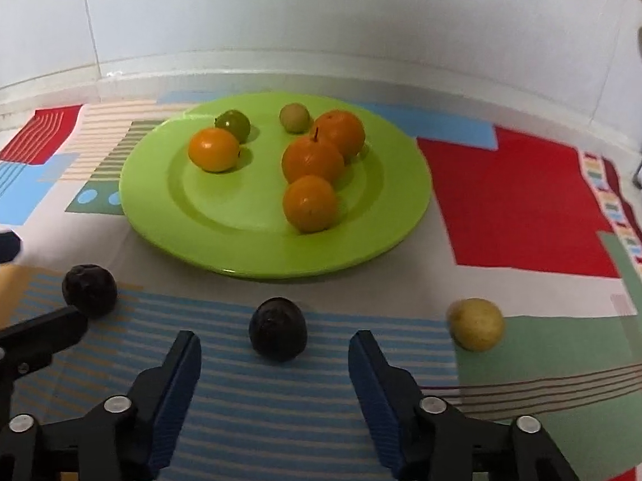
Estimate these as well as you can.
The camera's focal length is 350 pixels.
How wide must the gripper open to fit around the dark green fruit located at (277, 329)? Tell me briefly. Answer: I'd say 25 mm.
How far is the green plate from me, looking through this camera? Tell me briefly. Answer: Maybe 207 mm.
